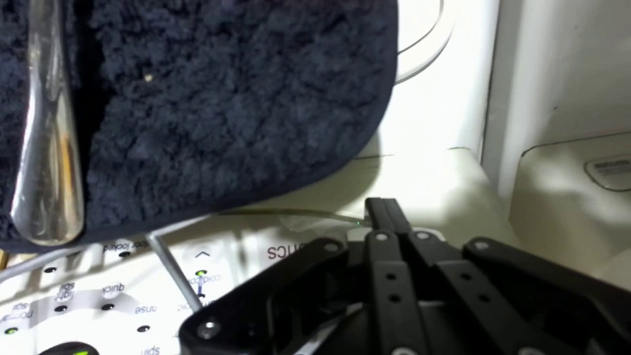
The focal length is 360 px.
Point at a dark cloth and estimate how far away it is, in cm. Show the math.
Pixel: (236, 109)
Edge pixels: (77, 121), (381, 117)
Size in pixels = sqrt((381 - 77)^2 + (121 - 117)^2) = 304 px
True size ≈ 8.9 cm
Depth = focal length * true size / size in pixels = 360 * 8.9 / 304 = 10.5 cm
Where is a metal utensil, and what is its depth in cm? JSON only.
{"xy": [49, 196], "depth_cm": 10.7}
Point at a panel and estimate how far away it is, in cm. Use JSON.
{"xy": [123, 316], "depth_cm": 17.3}
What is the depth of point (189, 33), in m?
0.097
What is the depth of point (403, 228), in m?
0.138
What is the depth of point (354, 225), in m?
0.199
